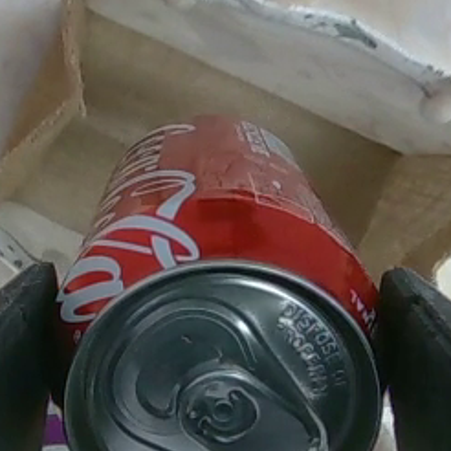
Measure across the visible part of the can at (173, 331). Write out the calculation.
Actual size ≈ 5.2 cm
Opposite edges: (65, 337), (372, 321)
Size in the image = sqrt((372 - 65)^2 + (337 - 321)^2) = 307 px
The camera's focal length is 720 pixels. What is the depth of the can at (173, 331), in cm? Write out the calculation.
Depth = focal length * actual size / size in the image = 720 * 5.2 / 307 = 12.2 cm
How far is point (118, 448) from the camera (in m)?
0.120
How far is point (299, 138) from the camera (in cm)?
41.7
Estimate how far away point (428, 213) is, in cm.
33.0
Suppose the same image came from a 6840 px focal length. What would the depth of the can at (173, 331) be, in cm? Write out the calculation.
Depth = focal length * actual size / size in the image = 6840 * 5.2 / 307 = 115.9 cm
